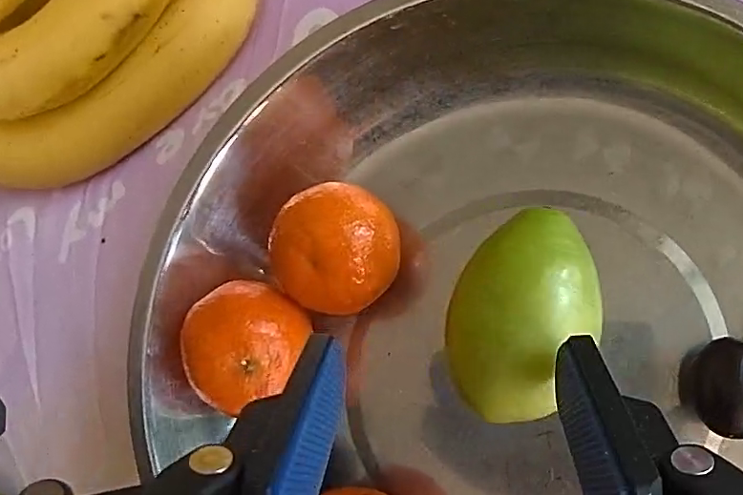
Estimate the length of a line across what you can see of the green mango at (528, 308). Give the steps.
Physical size ~ 4.8 cm
Opposite edges: (470, 404), (577, 229)
Size in pixels = sqrt((577 - 470)**2 + (404 - 229)**2) = 205 px
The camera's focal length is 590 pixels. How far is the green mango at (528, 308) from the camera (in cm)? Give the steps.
Distance from the camera = focal length * physical size / size in pixels = 590 * 4.8 / 205 = 13.8 cm
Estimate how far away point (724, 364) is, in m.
0.131
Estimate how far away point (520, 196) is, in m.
0.174
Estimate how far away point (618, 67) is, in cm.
16.8
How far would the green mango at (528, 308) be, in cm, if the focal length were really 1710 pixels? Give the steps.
Distance from the camera = focal length * physical size / size in pixels = 1710 * 4.8 / 205 = 40.0 cm
